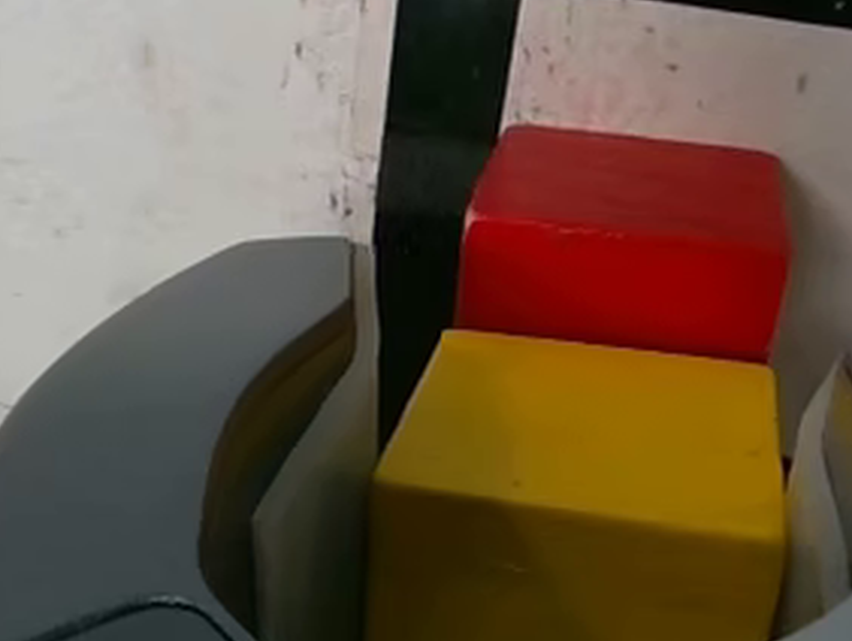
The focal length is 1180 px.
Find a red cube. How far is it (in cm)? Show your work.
Location: (602, 240)
Endpoints: (468, 224), (789, 260)
Span in pixels = √((789 - 468)² + (260 - 224)²) = 323 px
Physical span ≈ 3.8 cm
Distance = focal length · physical span / span in pixels = 1180 · 3.8 / 323 = 13.9 cm
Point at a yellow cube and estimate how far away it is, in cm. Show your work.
Location: (575, 497)
Endpoints: (374, 522), (784, 539)
Span in pixels = √((784 - 374)² + (539 - 522)²) = 410 px
Physical span ≈ 3.8 cm
Distance = focal length · physical span / span in pixels = 1180 · 3.8 / 410 = 10.9 cm
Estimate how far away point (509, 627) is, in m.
0.116
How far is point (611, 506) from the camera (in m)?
0.111
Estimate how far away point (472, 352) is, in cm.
13.8
